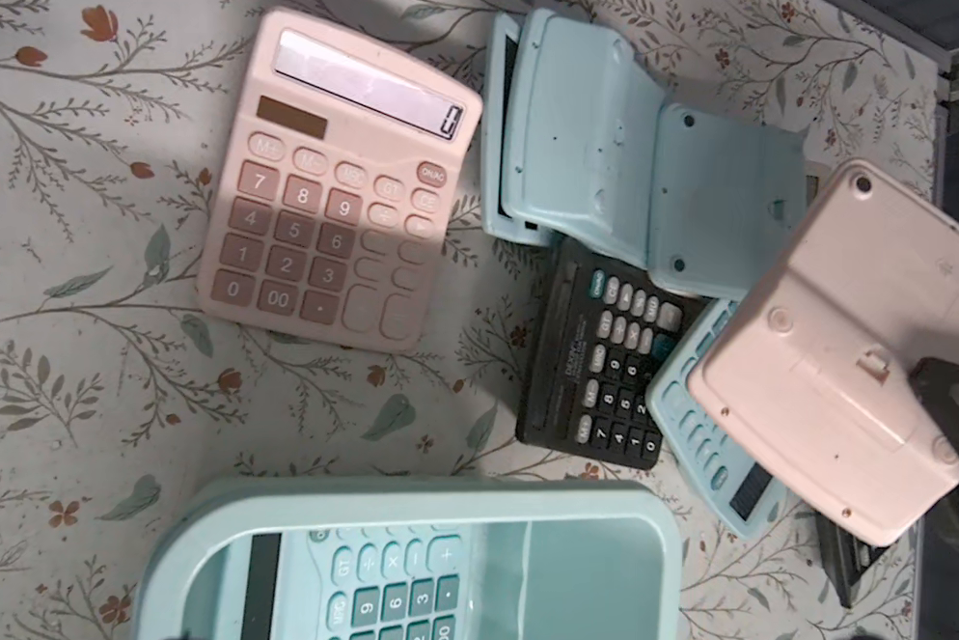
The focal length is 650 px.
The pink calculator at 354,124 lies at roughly 337 millimeters from the camera.
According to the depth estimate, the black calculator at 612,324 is 425 millimeters from the camera.
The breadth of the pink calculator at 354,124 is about 117 millimeters.
